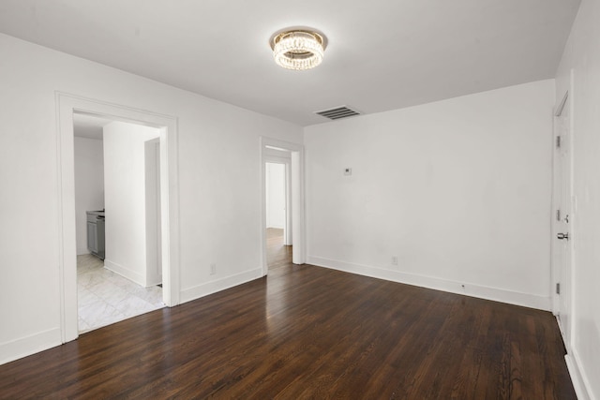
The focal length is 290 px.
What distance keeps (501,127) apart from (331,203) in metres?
2.68

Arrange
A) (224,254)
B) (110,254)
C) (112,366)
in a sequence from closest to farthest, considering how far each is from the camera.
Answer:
(112,366) → (224,254) → (110,254)

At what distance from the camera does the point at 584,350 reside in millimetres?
1828

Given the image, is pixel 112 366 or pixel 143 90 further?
pixel 143 90

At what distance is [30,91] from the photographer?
242cm

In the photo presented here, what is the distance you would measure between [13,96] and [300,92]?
2700 mm

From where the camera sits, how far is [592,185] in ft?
5.51

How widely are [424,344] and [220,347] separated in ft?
5.94

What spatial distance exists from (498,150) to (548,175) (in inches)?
22.7

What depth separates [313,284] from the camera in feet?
13.9

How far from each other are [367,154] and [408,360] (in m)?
3.11

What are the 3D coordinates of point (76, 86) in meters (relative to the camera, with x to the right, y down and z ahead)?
(-2.08, -1.06, 2.67)

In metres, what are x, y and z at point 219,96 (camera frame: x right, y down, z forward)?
(-1.06, -1.36, 3.78)

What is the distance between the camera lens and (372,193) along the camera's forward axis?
4.62 m

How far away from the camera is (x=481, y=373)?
84.5 inches

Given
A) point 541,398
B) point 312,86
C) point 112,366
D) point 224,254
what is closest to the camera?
point 541,398

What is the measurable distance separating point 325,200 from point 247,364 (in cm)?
336

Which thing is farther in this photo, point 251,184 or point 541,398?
point 251,184

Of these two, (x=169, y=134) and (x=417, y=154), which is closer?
(x=169, y=134)

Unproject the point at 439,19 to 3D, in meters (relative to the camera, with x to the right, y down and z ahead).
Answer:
(1.01, -1.31, 2.08)

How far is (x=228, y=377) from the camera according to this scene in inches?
82.9

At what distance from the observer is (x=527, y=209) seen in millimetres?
3361

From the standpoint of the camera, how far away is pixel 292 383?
2.04 metres
